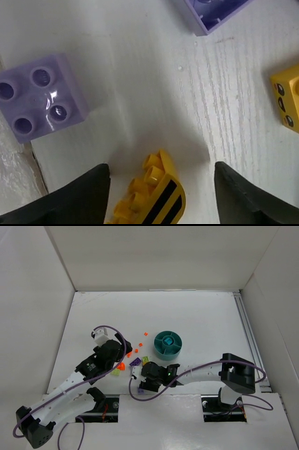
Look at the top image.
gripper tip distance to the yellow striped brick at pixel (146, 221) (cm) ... 3
